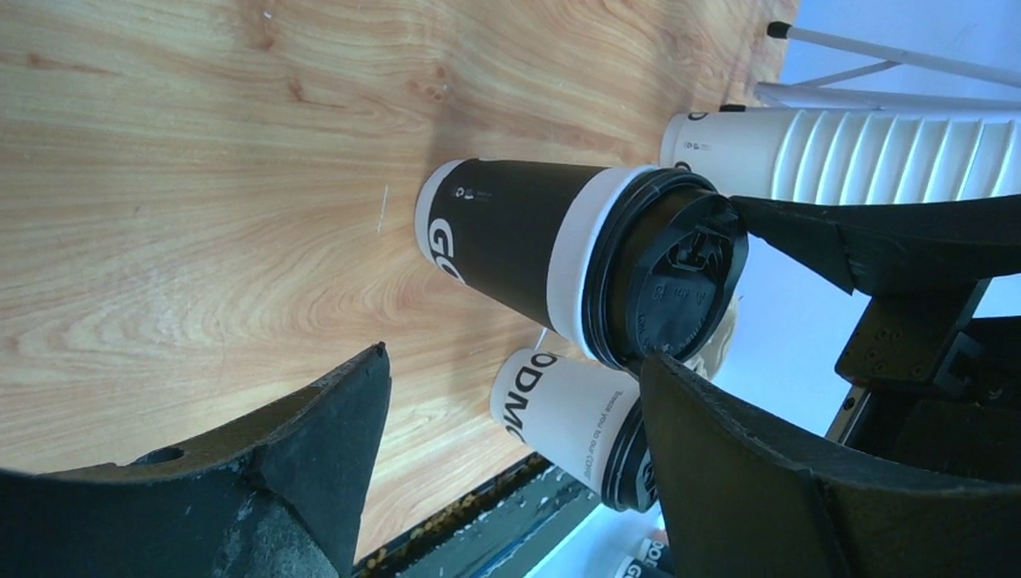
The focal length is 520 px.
How far back from the lens is the cup at pixel column 605, row 247? Answer in cm.
Somewhere near 19.7 cm.
Estimate the cup at pixel column 605, row 247's real width, not how big it looks in the image. Answer in cm.
About 7.3 cm, judging by the image.
What does the cup at pixel column 605, row 247 measure lengthwise? Answer in cm.
Somewhere around 14.4 cm.
